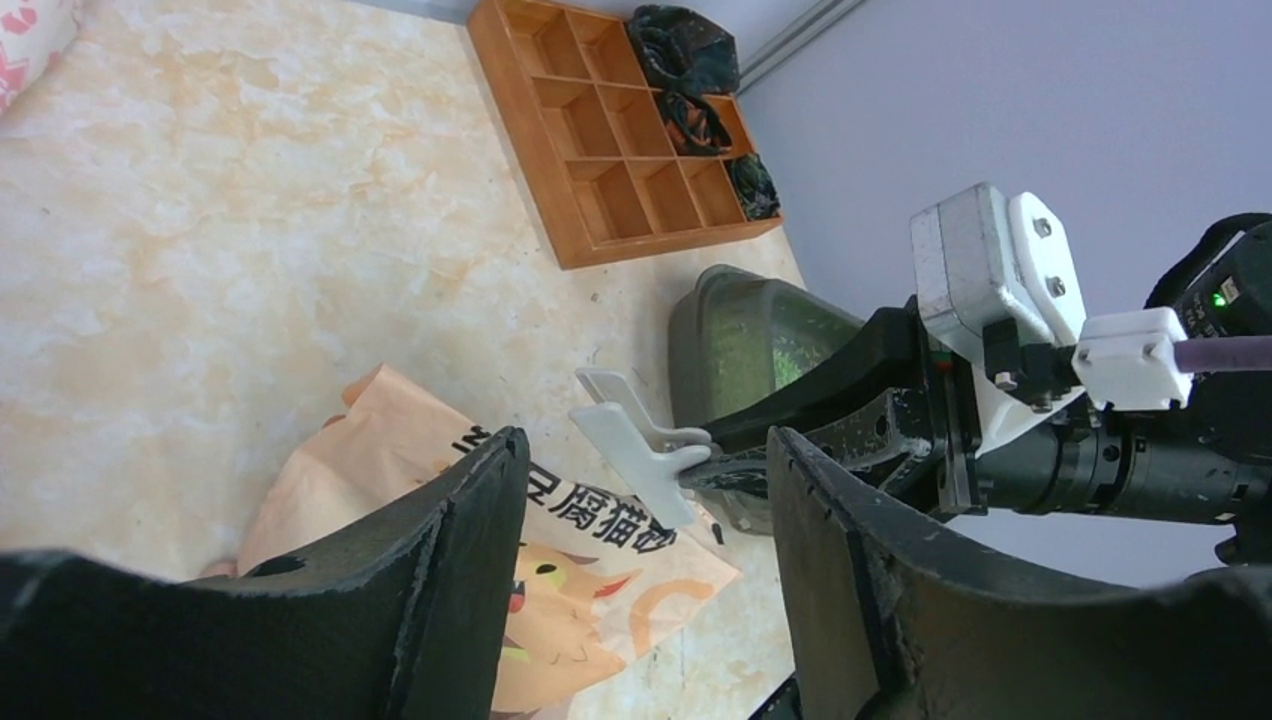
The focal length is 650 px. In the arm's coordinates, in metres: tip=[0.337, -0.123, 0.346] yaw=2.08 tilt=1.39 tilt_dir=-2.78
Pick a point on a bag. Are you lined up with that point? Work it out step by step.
Bag: at (615, 578)
Spot straight below the gripper: (296, 592)
Error right in the picture ≈ 0.147 m
Error up in the picture ≈ 0.009 m
Picture right, in the arm's axes = (cos(yaw), sin(yaw)) = (cos(2.08), sin(2.08)) = (-0.487, 0.873)
Picture up, in the arm's axes = (-sin(yaw), cos(yaw)) = (-0.873, -0.487)
Move = error right * picture right + error up * picture up = 0.147 * (-0.487, 0.873) + 0.009 * (-0.873, -0.487) = (-0.079, 0.124) m
Goal = tip + move = (0.337, -0.123) + (-0.079, 0.124) = (0.258, 0.001) m
Length of the move = sqrt((-0.079)^2 + 0.124^2) = 0.147 m
Lined up (within 0.02 m)? 0.147 >= 0.02, so no
